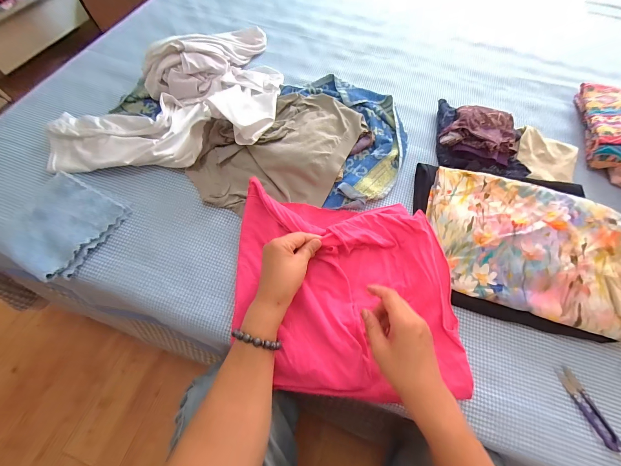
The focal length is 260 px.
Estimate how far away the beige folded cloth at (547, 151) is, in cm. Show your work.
Endpoints: (517, 149), (577, 159)
Physical size ≈ 12.2 cm
Size in the image = √((577 - 517)² + (159 - 149)²) = 61 px
Distance from the camera = focal length · physical size / size in the image = 260 · 12.2 / 61 = 52.0 cm
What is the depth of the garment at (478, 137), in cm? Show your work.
Endpoints: (437, 155), (530, 171)
Physical size ≈ 19.1 cm
Size in the image = √((530 - 437)² + (171 - 155)²) = 94 px
Distance from the camera = focal length · physical size / size in the image = 260 · 19.1 / 94 = 52.8 cm
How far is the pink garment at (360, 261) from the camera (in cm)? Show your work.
Endpoints: (232, 318), (458, 320)
Physical size ≈ 33.8 cm
Size in the image = √((458 - 232)² + (320 - 318)²) = 226 px
Distance from the camera = focal length · physical size / size in the image = 260 · 33.8 / 226 = 38.9 cm
